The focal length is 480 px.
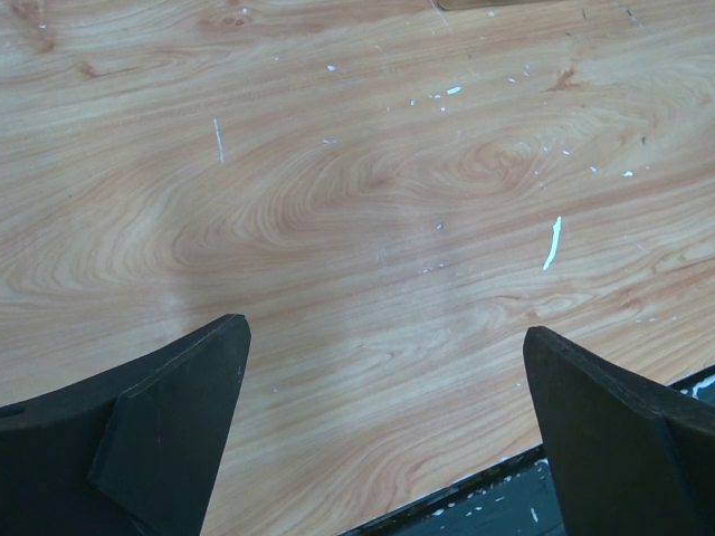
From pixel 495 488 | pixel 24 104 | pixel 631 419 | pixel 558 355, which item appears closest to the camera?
pixel 631 419

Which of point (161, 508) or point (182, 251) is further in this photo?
point (182, 251)

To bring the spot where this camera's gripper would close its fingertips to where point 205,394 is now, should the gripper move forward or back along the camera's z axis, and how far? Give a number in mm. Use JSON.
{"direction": "back", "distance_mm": 29}

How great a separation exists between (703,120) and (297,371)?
31.0 cm

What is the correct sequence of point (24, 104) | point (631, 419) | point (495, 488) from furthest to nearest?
1. point (495, 488)
2. point (24, 104)
3. point (631, 419)

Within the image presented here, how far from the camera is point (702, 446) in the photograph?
0.062 meters

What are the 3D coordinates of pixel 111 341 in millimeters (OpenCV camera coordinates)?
(-115, 34, 232)

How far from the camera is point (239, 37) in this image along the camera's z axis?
25.0 centimetres

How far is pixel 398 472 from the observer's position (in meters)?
0.257

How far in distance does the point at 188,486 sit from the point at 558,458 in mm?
88

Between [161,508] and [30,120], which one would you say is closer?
[161,508]

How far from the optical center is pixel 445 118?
10.67 inches

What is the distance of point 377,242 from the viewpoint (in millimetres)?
260

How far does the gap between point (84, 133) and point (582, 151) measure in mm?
273

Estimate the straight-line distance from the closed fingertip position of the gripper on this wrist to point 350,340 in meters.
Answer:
0.108

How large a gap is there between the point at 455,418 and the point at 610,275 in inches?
5.18

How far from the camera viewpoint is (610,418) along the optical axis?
0.088m

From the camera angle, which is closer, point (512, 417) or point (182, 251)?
point (182, 251)

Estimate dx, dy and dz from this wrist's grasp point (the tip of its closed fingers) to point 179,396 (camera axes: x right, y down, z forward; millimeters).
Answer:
(-47, 8, -43)

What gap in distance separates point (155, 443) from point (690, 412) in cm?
9.8

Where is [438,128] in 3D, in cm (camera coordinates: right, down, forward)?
(4.6, -7.8, 27.0)

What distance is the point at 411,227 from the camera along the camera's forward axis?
0.867ft

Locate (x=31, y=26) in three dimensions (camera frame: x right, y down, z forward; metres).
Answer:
(-0.150, -0.112, 0.231)

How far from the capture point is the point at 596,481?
0.094 metres

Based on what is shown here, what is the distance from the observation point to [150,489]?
9.5 cm

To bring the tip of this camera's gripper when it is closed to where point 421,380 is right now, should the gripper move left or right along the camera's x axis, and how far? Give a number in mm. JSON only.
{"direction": "right", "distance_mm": 27}

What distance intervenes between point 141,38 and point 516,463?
302 mm
